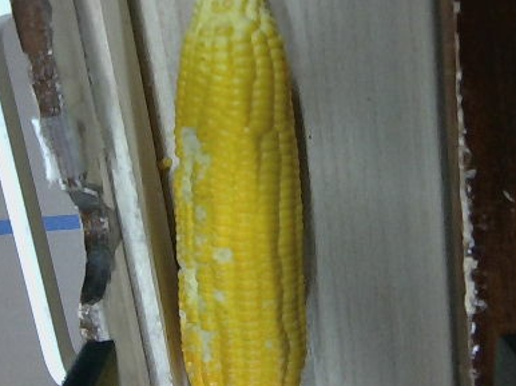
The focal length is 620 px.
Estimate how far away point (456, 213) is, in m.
0.183
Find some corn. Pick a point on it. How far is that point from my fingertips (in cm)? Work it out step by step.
Where the fingertips would meet: pixel (301, 351), depth ~ 16.0 cm
Corn: pixel (237, 179), depth ~ 21.7 cm
Forward = object depth - fingertip depth = 21.7 - 16.0 = 5.7 cm
Right of the fingertips ~ -1.8 cm
Down from the fingertips ~ -4.0 cm
Total distance = sqrt(forward**2 + right**2 + down**2) = sqrt(5.7**2 + (-1.8)**2 + (-4.0)**2) = 7.2 cm
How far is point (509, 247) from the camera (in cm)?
17.8
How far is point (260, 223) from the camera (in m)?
0.220
